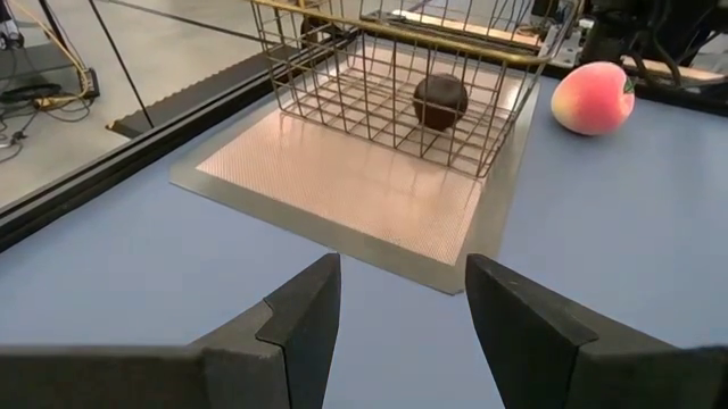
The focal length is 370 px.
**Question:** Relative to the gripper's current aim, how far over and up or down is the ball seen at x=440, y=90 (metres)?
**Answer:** 0.062 meters to the right and 0.041 meters up.

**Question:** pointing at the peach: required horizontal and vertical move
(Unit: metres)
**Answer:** 0.227 meters to the right and 0.031 meters up.

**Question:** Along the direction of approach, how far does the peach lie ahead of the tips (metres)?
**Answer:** 0.304 meters.

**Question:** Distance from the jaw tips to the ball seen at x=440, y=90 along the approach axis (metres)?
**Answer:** 0.286 meters.

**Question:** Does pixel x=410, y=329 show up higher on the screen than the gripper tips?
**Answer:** No.

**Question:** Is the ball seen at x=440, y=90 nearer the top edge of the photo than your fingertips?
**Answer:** Yes.

